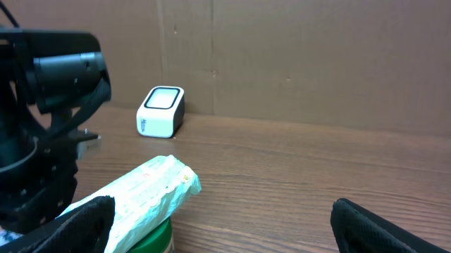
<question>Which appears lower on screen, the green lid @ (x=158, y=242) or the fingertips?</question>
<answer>the green lid @ (x=158, y=242)</answer>
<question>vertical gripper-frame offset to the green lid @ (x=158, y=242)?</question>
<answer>96 millimetres down</answer>
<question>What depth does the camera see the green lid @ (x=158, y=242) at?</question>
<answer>189 millimetres</answer>
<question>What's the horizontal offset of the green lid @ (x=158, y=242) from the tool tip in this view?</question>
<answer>54 millimetres left</answer>
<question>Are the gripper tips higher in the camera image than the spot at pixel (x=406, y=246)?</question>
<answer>yes</answer>
